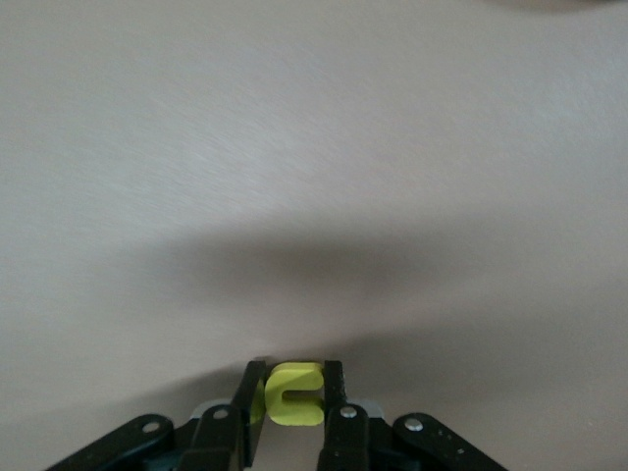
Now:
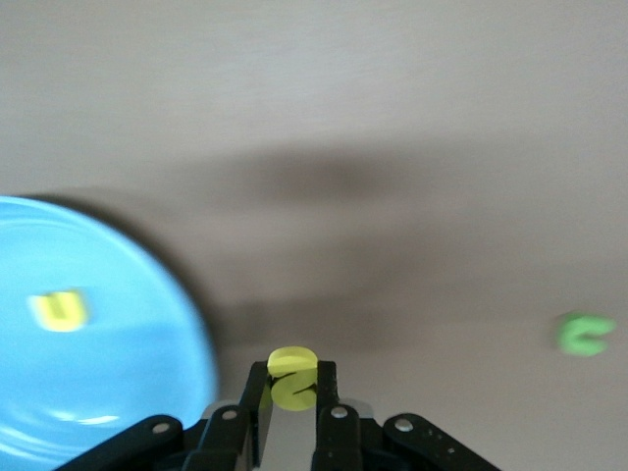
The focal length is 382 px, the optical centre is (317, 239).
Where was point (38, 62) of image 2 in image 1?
out of view
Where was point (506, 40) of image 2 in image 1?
[60, 184]
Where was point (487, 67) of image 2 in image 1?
[43, 216]
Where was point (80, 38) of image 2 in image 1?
out of view
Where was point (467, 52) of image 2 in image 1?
[13, 202]
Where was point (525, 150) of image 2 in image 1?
[122, 309]
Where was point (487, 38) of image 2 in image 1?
[35, 184]
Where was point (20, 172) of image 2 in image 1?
out of view
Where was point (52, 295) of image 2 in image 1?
out of view
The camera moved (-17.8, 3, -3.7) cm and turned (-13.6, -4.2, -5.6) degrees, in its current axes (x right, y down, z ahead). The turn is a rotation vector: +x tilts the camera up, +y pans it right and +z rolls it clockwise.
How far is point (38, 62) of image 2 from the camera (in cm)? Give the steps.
In image 1: out of view, so can't triangulate
Depth by eye ≈ 18.6 cm
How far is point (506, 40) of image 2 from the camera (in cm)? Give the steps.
In image 1: (60, 184)
Lens distortion: small
With the camera's turn undone = (60, 184) rotated by (13.6, 4.2, 5.6) degrees = (93, 66)
Parallax in x = 93 − 506 = -413 px
Pixels from centre = 93 − 317 = -224 px
Depth = (focal length × move right − pixels from centre × move ahead) ÷ parallax = (382 × (-17.8) − (-224) × (-3.7)) ÷ (-413) = (-6799.6 − 828.8) ÷ (-413) = -7628.4 ÷ (-413) = 18.5 cm
